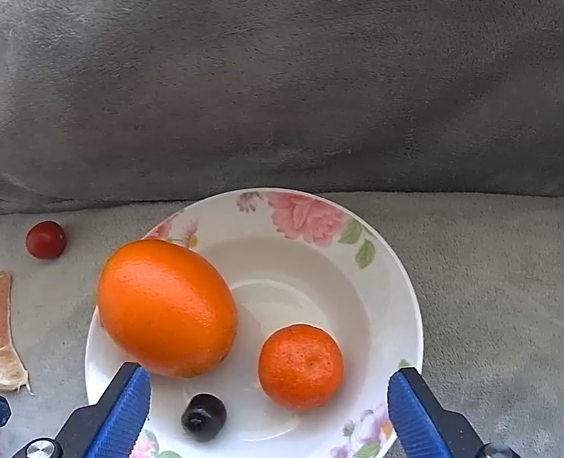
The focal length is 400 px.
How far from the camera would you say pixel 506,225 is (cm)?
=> I'd estimate 22.0 centimeters.
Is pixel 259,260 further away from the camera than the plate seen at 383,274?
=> Yep
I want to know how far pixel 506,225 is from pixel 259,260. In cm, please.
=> The distance is about 15.5 centimeters.
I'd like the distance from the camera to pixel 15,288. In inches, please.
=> That's 10.8 inches.
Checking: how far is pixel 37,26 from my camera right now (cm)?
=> Its depth is about 14.7 centimeters.
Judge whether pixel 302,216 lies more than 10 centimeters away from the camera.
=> Yep
